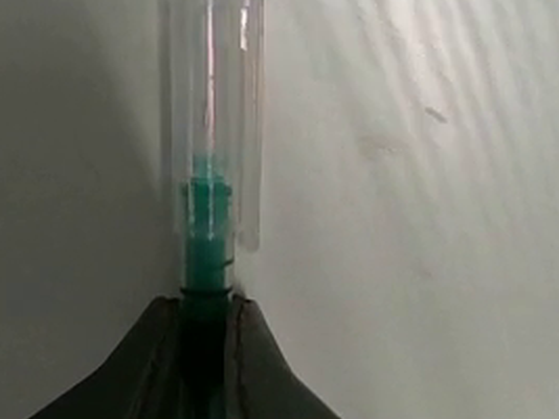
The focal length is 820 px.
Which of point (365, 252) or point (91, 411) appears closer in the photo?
point (91, 411)

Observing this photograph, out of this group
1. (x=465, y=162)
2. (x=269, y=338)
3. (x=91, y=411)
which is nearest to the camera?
(x=91, y=411)

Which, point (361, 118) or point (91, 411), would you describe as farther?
point (361, 118)

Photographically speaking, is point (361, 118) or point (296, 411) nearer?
point (296, 411)

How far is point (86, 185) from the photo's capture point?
0.139 metres

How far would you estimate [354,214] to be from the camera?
14.6 centimetres

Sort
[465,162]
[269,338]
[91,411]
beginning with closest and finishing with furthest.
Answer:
1. [91,411]
2. [269,338]
3. [465,162]

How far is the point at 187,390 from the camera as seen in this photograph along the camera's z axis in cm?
13.3

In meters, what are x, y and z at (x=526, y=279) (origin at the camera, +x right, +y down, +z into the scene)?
(0.046, 0.013, 0.154)

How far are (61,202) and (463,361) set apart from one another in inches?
3.17

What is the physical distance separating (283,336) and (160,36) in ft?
0.191

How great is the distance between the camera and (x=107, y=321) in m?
0.147

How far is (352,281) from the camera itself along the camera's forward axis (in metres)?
0.150

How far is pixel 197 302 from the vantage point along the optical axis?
139 millimetres

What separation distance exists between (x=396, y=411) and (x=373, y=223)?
0.039 m

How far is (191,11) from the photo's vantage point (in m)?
0.133

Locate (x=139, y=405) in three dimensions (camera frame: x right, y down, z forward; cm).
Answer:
(-1.6, 2.3, 9.4)

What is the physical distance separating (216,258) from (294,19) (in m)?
0.042

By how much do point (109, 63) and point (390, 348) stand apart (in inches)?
2.86

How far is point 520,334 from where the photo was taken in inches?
6.17

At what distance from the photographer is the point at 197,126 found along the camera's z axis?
0.453ft

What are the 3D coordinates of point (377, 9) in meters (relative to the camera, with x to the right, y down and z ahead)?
(0.016, -0.033, 0.136)
